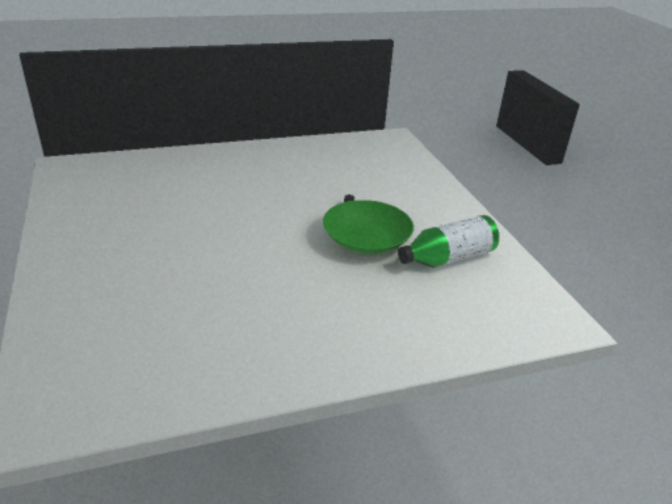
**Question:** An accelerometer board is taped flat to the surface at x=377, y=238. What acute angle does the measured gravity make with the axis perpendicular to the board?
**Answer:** about 0°

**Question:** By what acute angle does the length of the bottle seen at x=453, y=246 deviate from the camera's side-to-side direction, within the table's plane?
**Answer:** about 27°

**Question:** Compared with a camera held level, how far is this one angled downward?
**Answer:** about 35°

